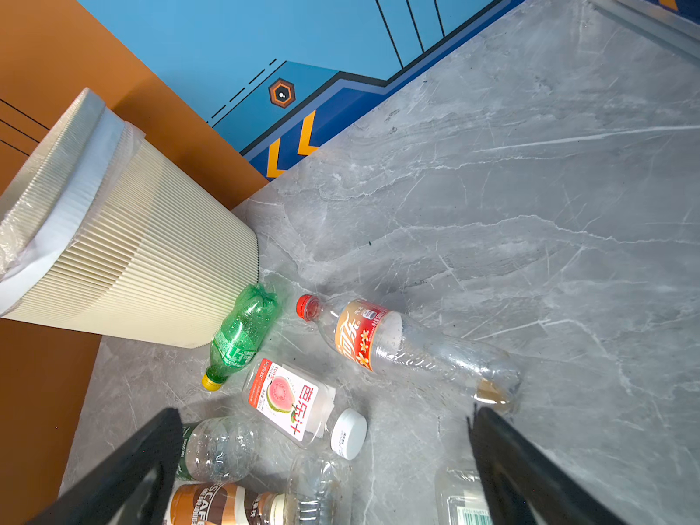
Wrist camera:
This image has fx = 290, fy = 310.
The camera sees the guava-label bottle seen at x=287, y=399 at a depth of 32 cm.
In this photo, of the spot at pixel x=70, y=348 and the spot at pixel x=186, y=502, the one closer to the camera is the spot at pixel x=186, y=502.
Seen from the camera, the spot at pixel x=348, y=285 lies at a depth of 40 cm.
